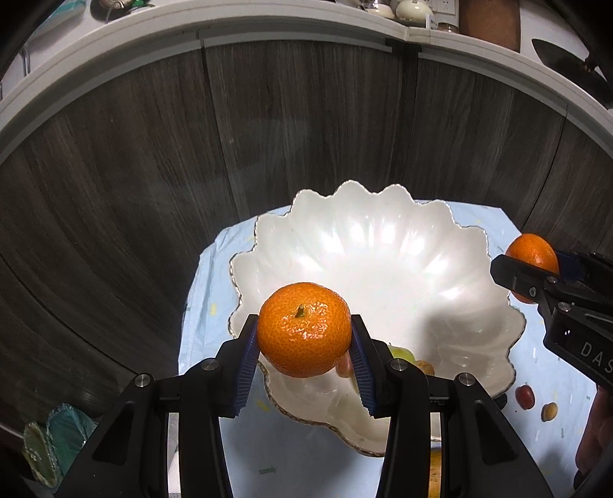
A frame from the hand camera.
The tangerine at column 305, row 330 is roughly 4.1 centimeters across.
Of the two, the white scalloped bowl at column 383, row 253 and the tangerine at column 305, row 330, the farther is the white scalloped bowl.
